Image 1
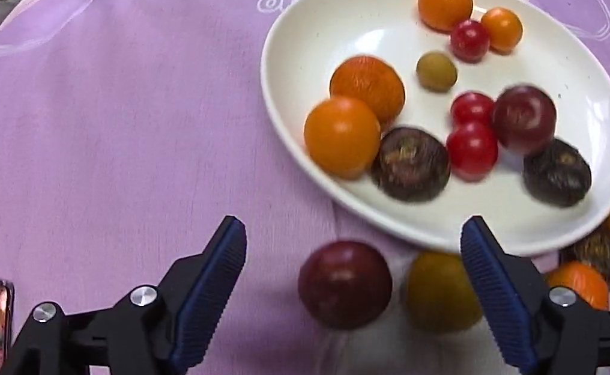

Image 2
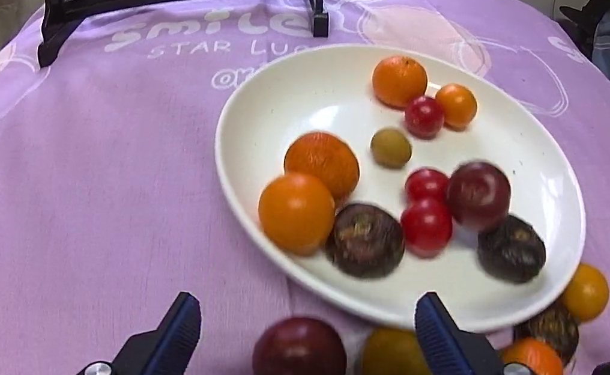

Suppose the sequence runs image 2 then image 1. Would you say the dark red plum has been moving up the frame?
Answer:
Yes.
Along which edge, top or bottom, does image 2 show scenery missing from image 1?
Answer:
Top.
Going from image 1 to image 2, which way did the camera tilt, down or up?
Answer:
Up.
